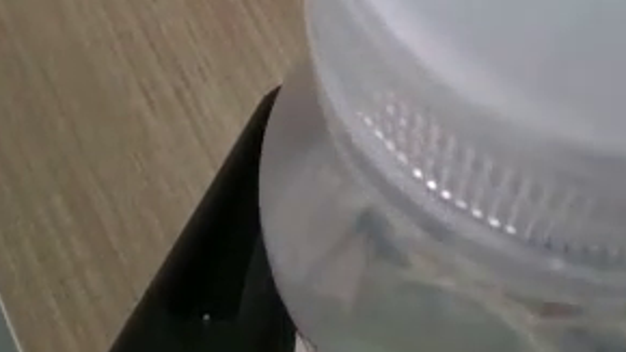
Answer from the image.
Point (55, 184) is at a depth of 211mm.
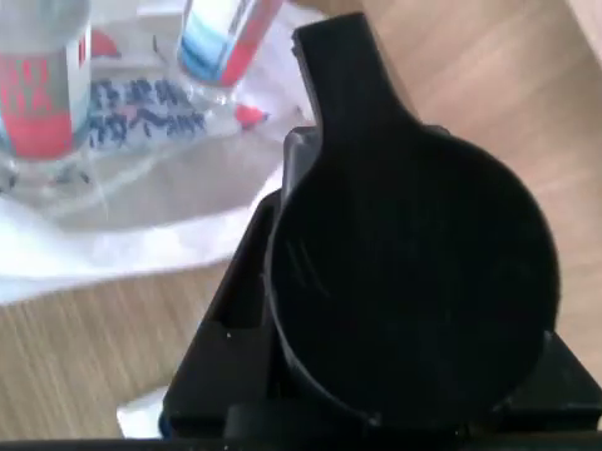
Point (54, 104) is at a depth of 199mm.
